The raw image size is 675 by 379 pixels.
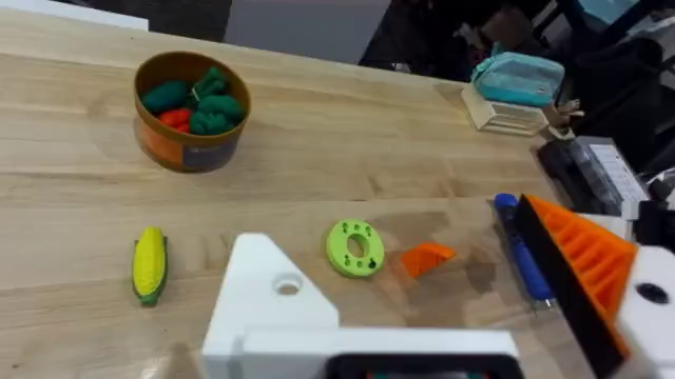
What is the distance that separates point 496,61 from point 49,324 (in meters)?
0.85

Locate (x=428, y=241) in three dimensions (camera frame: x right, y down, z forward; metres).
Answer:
(0.159, 0.081, 0.648)

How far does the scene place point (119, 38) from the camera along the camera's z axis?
1.958 ft

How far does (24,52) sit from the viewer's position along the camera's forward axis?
20.53 inches

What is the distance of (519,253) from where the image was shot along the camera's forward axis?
0.69 m

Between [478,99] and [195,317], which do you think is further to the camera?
[478,99]

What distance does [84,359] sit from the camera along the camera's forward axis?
0.39m

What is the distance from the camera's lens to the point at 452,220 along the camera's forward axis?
696 mm

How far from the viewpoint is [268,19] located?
1523mm

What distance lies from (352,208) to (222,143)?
23.5 centimetres

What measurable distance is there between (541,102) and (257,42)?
3.735 ft

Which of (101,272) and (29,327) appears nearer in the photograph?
(29,327)

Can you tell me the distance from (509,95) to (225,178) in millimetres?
659

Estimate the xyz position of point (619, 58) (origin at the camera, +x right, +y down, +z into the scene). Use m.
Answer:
(1.086, -0.516, 1.462)

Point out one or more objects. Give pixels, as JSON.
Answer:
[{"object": "bare white holder", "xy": [264, 305]}]

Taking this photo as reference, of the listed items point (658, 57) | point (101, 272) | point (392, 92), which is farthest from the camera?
point (658, 57)

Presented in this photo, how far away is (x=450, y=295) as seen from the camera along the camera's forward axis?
612mm

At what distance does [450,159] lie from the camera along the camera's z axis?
78.0cm
